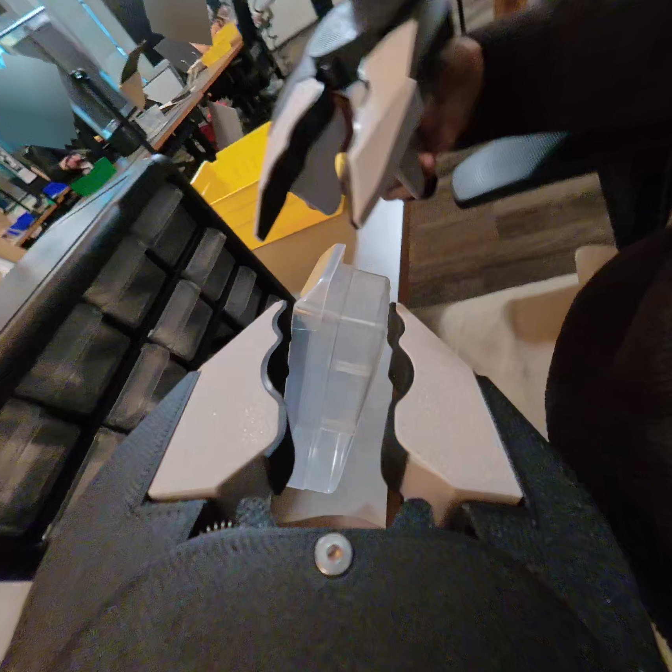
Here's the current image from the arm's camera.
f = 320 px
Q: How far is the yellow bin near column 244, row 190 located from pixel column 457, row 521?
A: 48.1 centimetres
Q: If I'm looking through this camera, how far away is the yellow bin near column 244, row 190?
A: 44.9 centimetres
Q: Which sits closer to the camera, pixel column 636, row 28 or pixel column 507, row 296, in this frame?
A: pixel column 636, row 28
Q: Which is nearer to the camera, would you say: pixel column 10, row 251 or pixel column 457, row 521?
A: pixel column 457, row 521
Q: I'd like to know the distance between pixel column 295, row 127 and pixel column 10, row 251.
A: 43.2 centimetres
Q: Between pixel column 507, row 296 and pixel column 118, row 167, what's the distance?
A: 299.8 centimetres
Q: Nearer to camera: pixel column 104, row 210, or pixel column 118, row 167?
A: pixel column 104, row 210
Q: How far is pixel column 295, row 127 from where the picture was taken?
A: 17.5 centimetres
